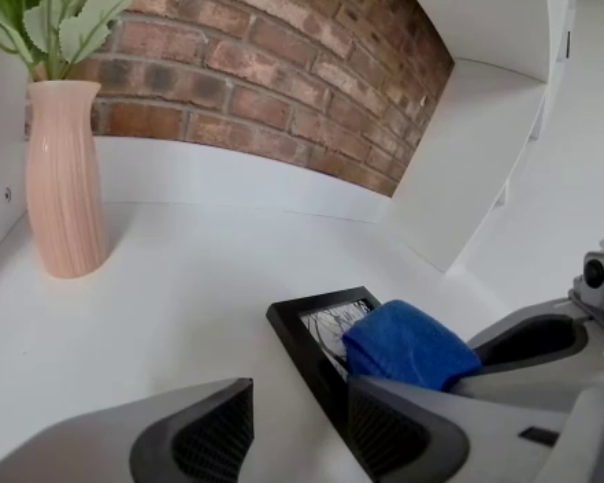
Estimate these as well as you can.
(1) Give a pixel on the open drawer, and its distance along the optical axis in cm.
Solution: not found
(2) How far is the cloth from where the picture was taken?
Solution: 10.4cm
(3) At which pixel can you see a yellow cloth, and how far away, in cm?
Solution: not in frame
